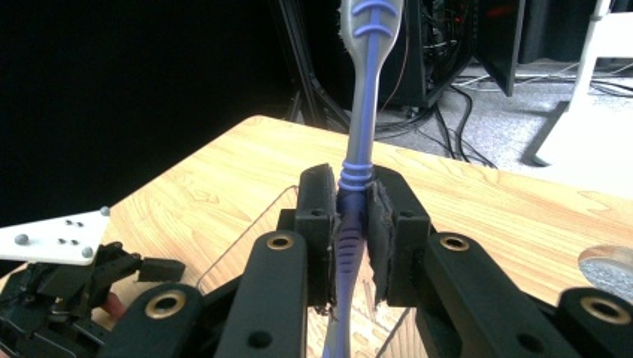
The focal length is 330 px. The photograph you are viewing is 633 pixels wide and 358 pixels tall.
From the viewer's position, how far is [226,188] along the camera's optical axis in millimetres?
451

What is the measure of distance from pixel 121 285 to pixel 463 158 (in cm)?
125.9

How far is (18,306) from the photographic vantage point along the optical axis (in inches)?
8.54

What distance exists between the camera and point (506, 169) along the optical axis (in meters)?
1.194

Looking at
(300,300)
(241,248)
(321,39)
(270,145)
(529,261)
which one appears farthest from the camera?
(321,39)

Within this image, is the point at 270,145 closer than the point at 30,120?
Yes

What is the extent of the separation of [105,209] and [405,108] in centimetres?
163.7

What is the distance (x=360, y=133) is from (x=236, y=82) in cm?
128.6

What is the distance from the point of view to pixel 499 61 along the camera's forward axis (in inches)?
57.90

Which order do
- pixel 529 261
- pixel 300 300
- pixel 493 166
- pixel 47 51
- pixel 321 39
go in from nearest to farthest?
pixel 300 300
pixel 529 261
pixel 47 51
pixel 493 166
pixel 321 39

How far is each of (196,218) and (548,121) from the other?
4.863 feet

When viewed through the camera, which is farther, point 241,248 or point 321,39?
point 321,39

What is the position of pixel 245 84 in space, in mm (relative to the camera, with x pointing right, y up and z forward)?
(-285, 382, 1312)

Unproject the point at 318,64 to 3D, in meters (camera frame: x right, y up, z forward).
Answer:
(0.012, 0.512, 1.460)

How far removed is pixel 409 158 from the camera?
0.398 metres

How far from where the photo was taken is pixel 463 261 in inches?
2.60

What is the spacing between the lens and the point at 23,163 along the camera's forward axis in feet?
2.795

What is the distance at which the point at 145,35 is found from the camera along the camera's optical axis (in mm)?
991

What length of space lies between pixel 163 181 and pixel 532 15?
72.61 inches

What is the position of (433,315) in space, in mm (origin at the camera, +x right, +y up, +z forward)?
(26, -30, 72)

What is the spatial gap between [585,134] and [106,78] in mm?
1660

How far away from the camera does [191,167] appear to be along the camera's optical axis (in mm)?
518
